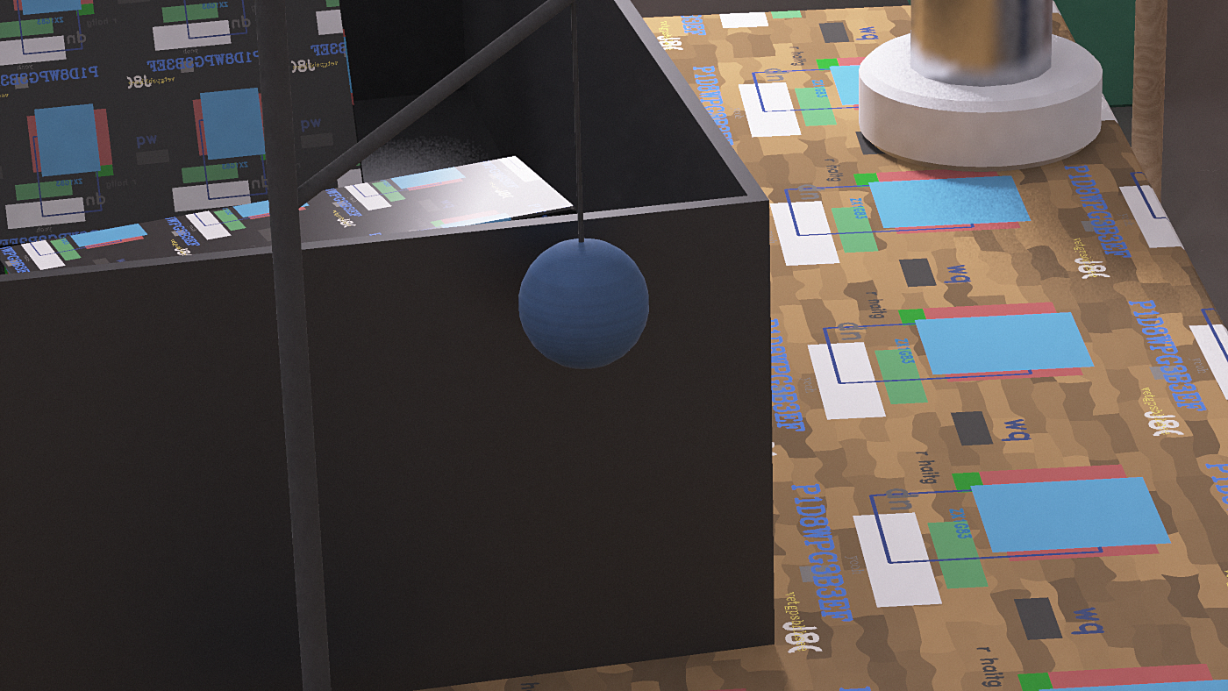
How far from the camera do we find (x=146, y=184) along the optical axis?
1607 mm

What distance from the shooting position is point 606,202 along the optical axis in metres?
1.52

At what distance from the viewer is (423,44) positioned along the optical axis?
1842 millimetres

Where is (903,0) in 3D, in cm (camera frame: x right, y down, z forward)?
(31.6, -37.7, 407.2)

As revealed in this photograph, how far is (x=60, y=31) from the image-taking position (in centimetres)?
161.1

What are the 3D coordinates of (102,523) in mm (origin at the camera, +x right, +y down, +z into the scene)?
(-172, 60, 1252)

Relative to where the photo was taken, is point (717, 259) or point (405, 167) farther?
point (405, 167)

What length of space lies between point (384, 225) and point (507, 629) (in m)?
0.15

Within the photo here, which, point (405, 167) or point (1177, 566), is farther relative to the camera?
point (405, 167)

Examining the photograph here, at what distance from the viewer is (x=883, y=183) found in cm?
173.2

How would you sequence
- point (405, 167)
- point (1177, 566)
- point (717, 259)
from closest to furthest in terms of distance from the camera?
point (717, 259), point (1177, 566), point (405, 167)

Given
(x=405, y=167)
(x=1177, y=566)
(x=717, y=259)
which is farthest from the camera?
(x=405, y=167)

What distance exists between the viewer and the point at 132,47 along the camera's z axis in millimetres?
1615

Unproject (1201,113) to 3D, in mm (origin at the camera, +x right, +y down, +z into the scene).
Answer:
(587, -232, 3725)

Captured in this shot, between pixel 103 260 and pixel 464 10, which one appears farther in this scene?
pixel 464 10

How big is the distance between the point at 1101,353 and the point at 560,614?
343 mm

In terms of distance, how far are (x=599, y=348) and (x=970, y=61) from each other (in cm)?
58.1

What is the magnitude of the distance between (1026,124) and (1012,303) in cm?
15.8

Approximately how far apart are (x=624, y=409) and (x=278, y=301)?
17.4 centimetres

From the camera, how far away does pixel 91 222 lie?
1.60 metres

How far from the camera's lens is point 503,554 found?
1.29 metres

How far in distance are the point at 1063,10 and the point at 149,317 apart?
2.56 metres

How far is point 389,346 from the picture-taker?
1.25 m
